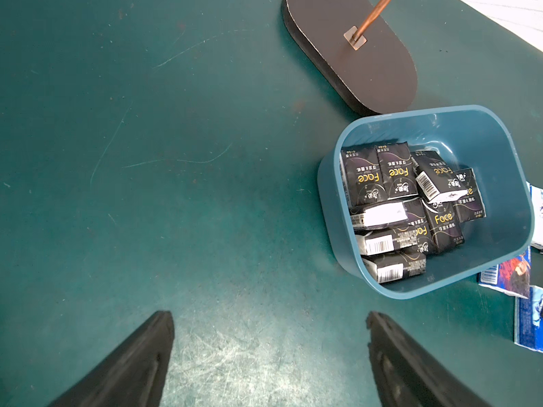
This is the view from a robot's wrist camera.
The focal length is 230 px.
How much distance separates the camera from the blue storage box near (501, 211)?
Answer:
28.4 centimeters.
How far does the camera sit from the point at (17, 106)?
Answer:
20.8 centimeters.
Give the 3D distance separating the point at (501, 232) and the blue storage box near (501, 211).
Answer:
2.4 centimeters.
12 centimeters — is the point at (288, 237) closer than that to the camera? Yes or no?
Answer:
No.
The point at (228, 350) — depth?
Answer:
22.5 centimeters.
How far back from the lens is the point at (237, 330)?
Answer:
22.9 centimeters.
